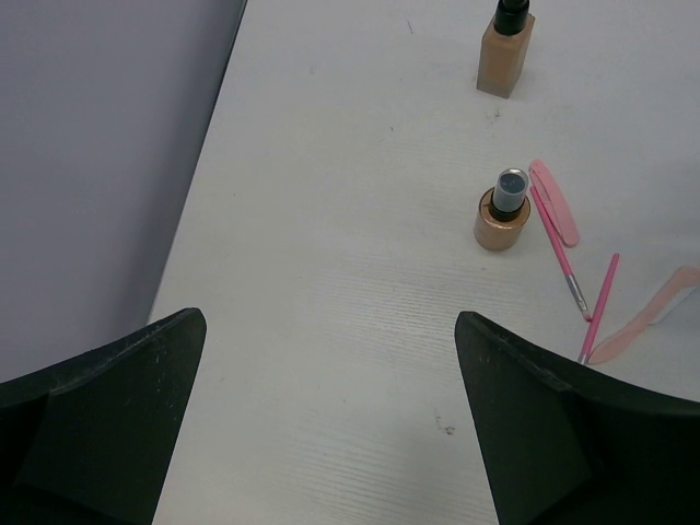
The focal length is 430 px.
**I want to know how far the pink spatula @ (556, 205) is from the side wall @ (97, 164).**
That's roughly 39.2 centimetres.

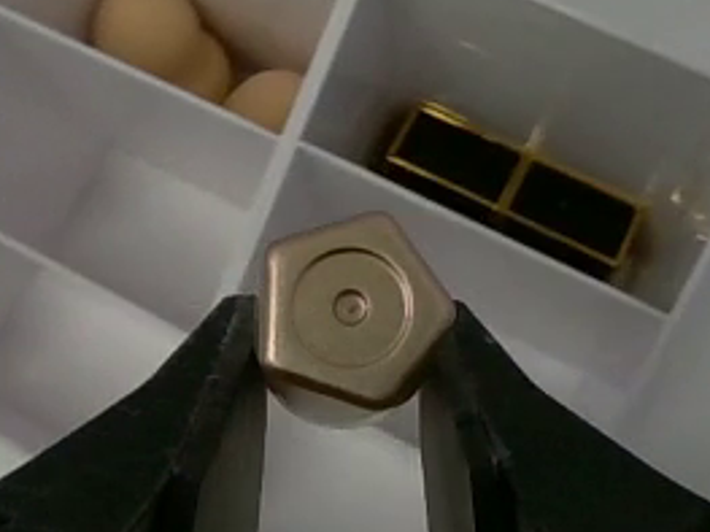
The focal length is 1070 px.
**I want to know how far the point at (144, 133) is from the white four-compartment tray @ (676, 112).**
That's roughly 15.8 centimetres.

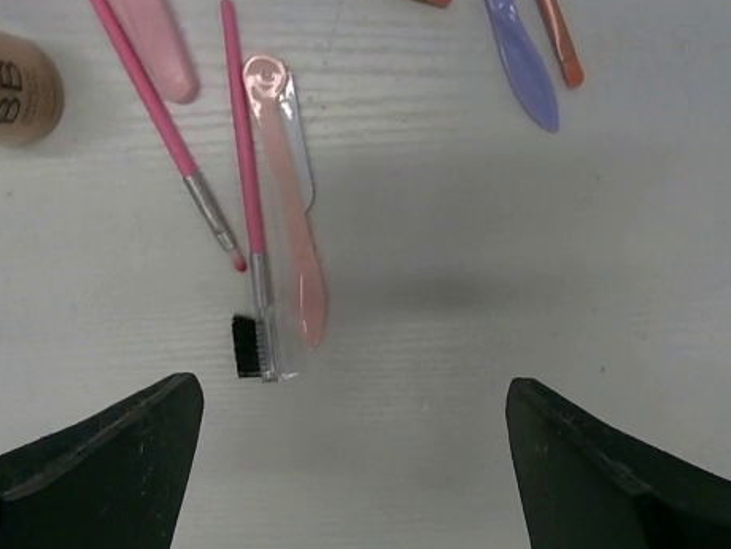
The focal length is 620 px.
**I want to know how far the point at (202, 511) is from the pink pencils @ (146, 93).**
That's roughly 16.0 centimetres.

